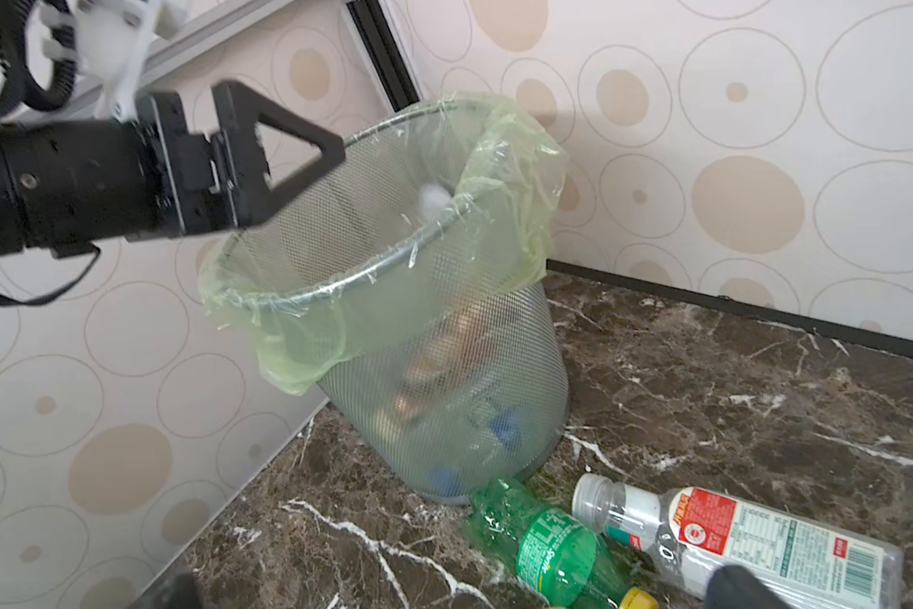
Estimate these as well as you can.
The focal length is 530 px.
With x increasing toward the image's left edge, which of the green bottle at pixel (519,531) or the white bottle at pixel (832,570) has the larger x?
The green bottle.
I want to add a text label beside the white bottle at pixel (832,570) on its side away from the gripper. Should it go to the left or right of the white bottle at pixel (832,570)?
Right.
